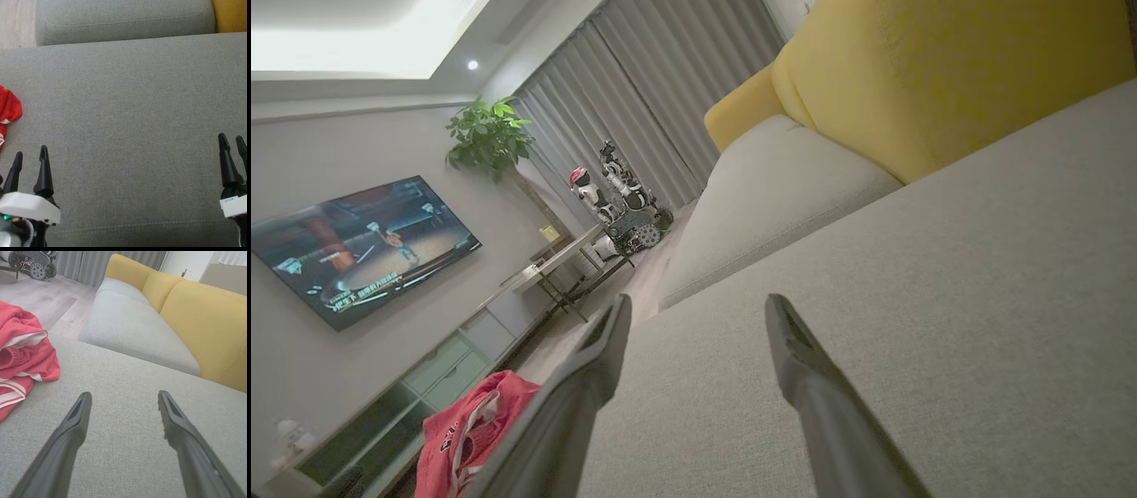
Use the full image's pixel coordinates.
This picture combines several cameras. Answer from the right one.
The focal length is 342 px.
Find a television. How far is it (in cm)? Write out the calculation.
Pixel: (362, 242)
Edges: (336, 198), (395, 297)
Size in the image = √((395 - 336)² + (297 - 198)²) = 115 px
Actual size ≈ 73.9 cm
Depth = focal length × actual size / size in the image = 342 × 73.9 / 115 = 219.8 cm
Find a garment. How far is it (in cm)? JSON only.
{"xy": [472, 429], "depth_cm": 44.3}
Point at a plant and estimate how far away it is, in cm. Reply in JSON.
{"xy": [490, 132], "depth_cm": 313.3}
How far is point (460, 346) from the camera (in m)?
2.110
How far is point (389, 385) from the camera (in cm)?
173.0
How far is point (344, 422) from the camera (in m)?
1.517
